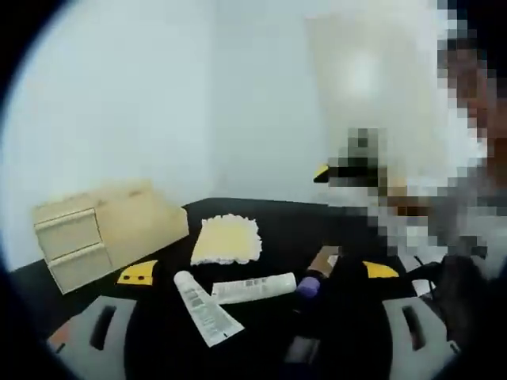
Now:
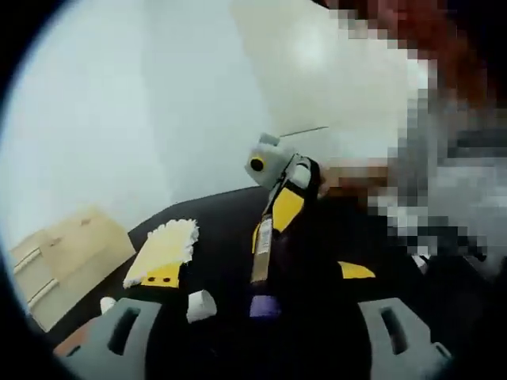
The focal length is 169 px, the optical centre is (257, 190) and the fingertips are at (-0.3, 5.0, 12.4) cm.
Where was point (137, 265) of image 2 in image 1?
[200, 247]
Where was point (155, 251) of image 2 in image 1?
[218, 239]
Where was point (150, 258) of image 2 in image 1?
[213, 245]
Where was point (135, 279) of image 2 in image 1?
[202, 259]
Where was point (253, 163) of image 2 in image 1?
[322, 175]
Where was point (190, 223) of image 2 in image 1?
[250, 222]
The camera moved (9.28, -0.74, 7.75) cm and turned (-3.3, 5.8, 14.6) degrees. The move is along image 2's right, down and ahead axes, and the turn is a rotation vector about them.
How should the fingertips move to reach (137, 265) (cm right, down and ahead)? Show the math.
In image 1: (200, 247)
Lens distortion: too large to triangulate
Estimated depth ≈ 20.4 cm
Right of the camera ≈ -19.6 cm
Down from the camera ≈ 12.3 cm
From the fingertips = (right, down, depth) − fingertips = (-19.6, 12.3, 20.4) − (-0.3, 5.0, 12.4) = (-19.3, 7.3, 8.0) cm
Would closing now pinch that exact spot? no
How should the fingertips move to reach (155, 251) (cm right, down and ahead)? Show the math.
In image 1: (218, 239)
Lens distortion: too large to triangulate
Estimated depth ≈ 23.9 cm
Right of the camera ≈ -17.5 cm
Down from the camera ≈ 10.5 cm
From the fingertips = (right, down, depth) − fingertips = (-17.5, 10.5, 23.9) − (-0.3, 5.0, 12.4) = (-17.2, 5.5, 11.5) cm
Would closing now pinch that exact spot? no
